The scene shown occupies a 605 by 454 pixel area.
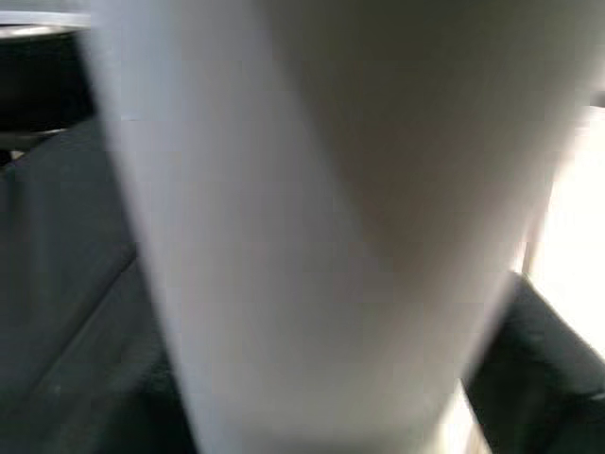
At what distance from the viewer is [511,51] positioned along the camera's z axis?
39 mm

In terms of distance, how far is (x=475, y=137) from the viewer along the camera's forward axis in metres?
0.042

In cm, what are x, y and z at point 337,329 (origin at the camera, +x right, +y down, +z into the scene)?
(0.4, 1.5, 5.4)

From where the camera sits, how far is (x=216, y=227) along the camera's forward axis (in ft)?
0.163

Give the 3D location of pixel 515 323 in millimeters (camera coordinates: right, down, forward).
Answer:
(35, 16, 65)

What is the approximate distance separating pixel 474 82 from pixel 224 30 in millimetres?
26

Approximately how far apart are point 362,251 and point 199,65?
0.093ft

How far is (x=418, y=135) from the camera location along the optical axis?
4.2 centimetres

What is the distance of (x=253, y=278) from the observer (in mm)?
52

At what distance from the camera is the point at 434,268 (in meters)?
0.050

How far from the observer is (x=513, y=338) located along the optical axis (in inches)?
2.53

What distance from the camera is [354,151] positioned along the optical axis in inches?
1.68

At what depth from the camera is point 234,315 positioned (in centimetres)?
5.6

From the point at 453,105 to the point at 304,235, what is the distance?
22mm

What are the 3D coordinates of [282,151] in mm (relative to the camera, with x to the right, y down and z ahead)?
(-3, -8, 43)
